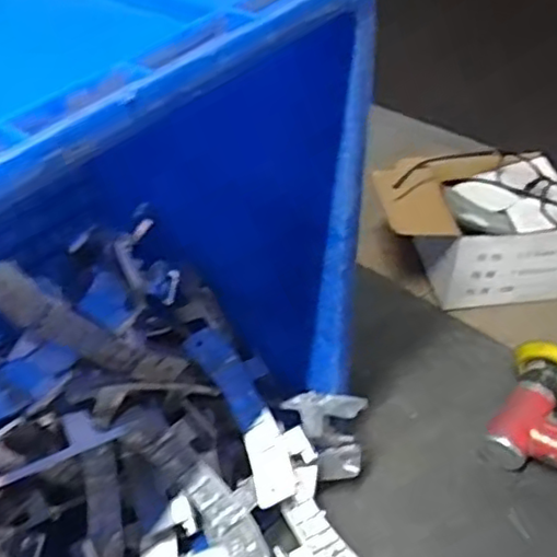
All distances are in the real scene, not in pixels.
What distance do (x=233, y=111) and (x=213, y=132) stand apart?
0.082ft

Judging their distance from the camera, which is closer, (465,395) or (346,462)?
(346,462)

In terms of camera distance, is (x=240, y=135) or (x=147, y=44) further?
(x=240, y=135)

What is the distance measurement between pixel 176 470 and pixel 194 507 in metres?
0.032

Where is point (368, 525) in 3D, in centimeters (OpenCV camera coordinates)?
(7.6, 21.1, 56.3)

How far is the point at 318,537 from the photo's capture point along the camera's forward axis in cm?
51.4

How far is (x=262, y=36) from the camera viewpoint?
0.324 meters

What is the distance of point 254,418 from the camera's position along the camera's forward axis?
0.532 m

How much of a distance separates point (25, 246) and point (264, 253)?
216mm

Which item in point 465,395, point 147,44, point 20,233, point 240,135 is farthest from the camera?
point 465,395

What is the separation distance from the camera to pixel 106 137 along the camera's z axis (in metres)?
0.270

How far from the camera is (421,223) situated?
743mm

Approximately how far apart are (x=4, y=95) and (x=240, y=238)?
0.287 m

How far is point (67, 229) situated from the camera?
0.609 meters

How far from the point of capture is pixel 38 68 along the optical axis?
1.056ft

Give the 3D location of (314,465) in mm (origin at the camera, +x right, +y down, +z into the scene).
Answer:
(30, 156, 551)

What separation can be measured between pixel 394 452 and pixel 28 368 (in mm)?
344

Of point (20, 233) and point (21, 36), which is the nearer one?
point (21, 36)

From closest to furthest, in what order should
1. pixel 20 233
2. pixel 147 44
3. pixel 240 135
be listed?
pixel 147 44 < pixel 240 135 < pixel 20 233

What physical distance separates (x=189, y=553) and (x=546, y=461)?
1.054 ft

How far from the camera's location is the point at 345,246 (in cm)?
46.4

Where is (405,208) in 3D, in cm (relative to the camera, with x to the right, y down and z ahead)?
(13.1, -6.8, 75.4)

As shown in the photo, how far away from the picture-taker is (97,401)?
18.40 inches
